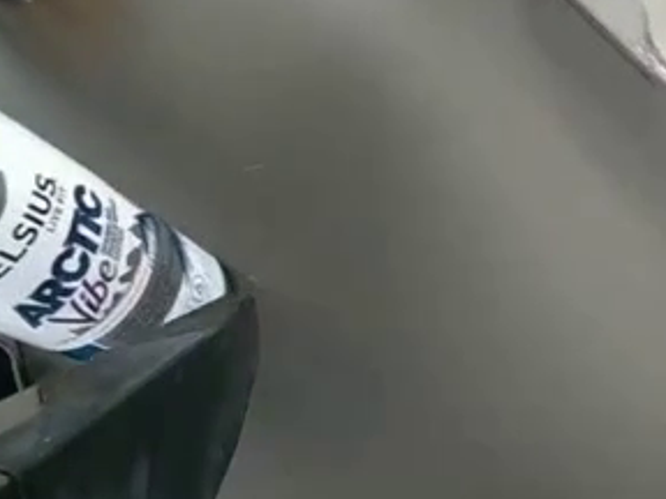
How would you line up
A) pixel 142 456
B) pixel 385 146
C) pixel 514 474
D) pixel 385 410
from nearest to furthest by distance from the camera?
pixel 142 456 < pixel 514 474 < pixel 385 410 < pixel 385 146

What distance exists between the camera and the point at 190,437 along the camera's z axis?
0.092 meters

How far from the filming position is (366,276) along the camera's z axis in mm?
291

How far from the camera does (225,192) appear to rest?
337mm

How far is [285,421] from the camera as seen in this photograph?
0.282 metres

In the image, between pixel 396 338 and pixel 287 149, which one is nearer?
pixel 396 338

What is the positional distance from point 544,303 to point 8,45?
345mm

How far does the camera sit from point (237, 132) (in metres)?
0.348

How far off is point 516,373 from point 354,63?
0.159 meters

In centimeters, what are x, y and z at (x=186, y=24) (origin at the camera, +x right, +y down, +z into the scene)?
(-7.3, -11.5, 39.1)

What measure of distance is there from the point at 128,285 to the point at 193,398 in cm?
17.4

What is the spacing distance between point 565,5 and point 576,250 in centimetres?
11.1

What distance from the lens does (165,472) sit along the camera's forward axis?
0.087 metres

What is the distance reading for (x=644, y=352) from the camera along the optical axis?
23.3cm

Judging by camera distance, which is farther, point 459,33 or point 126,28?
point 126,28

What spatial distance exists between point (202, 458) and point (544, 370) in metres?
0.174

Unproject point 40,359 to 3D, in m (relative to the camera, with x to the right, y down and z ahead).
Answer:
(-0.120, 0.045, 0.345)

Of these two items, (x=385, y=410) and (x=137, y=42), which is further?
(x=137, y=42)

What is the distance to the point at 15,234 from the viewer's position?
0.221 meters

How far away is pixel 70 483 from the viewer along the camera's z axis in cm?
7.1

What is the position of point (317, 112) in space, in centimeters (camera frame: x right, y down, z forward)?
(-0.5, -6.1, 33.2)

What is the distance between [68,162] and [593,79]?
0.188 meters

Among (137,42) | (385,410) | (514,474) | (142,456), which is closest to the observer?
(142,456)
